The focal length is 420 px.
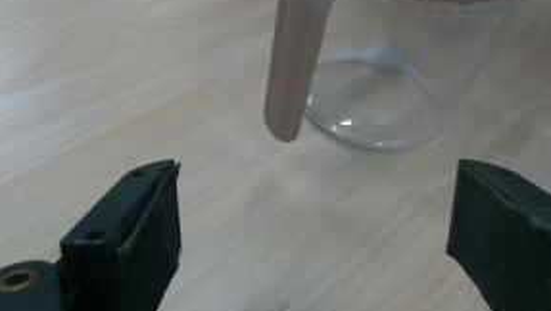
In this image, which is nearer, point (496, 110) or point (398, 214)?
point (398, 214)

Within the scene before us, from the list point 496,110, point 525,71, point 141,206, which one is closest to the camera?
point 141,206

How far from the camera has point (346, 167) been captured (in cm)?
18.3

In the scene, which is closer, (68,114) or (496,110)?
(68,114)

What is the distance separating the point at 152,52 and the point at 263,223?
0.391ft

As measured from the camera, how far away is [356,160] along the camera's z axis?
187 mm

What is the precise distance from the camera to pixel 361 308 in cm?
14.3

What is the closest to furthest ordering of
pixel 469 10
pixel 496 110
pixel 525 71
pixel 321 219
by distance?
pixel 469 10
pixel 321 219
pixel 496 110
pixel 525 71

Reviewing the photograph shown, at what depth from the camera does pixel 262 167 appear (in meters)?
0.180

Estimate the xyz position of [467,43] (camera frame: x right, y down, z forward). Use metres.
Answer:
(0.071, -0.042, 0.152)

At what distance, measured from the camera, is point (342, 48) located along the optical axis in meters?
0.161

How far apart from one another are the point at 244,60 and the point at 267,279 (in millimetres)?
124

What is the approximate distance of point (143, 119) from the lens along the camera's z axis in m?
0.192

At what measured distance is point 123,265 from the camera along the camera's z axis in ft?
0.222

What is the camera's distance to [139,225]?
74 mm

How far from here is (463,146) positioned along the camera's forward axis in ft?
0.643

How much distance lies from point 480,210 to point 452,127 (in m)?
0.131

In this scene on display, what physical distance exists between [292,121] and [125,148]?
0.253 ft

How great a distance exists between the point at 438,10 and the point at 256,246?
0.105m

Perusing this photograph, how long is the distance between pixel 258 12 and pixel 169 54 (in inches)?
2.63

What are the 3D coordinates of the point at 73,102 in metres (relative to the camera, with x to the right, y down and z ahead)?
(-0.094, -0.025, 0.195)

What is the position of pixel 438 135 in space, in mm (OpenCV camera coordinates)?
(77, -10, 195)

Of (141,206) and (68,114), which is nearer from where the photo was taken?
(141,206)
